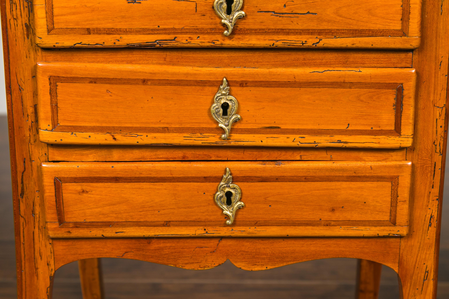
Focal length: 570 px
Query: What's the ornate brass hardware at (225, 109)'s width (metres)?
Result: 0.027m
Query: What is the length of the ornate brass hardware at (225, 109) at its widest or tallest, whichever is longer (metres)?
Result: 0.060m
